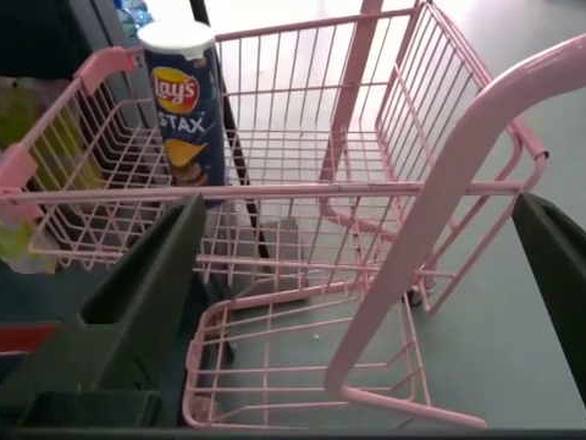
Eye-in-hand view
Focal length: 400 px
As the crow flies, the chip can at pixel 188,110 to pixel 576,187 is 136.6 centimetres.
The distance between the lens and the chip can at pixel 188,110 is 38.2 centimetres.
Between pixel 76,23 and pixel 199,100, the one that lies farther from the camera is pixel 76,23.
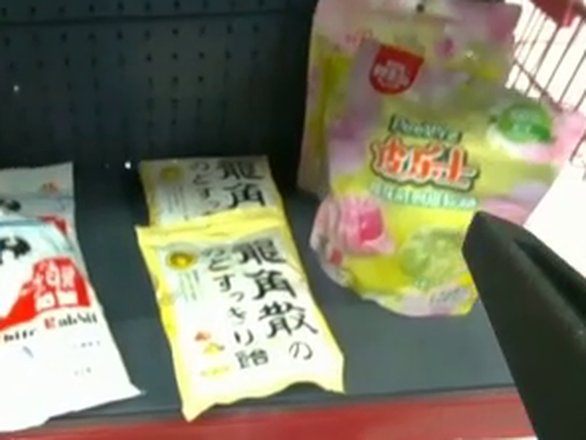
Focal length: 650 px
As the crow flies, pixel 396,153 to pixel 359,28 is 11.0 centimetres.
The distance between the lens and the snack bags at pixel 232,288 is 48.2 centimetres.
